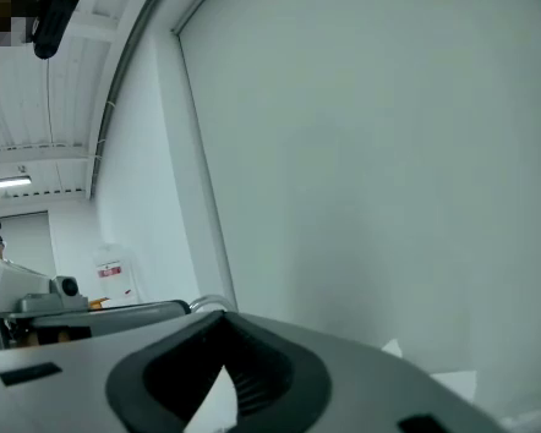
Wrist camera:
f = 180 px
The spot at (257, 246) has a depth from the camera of 0.628m.
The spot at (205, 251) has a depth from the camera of 0.674m.
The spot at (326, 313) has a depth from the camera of 0.499m.
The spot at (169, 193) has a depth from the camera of 0.668m.
